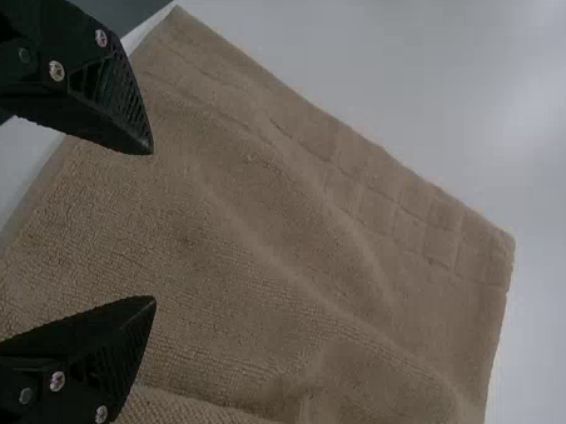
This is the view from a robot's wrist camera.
Looking at this photo, what's the depth of the surface at 397,114?
I'd say 16.1 inches.
Please verify whether the lens is less than 20 inches from the surface at 185,419. (yes/no)
Yes
Can you tell if the surface at 542,55 is more than 10 inches away from the camera? (yes/no)
Yes
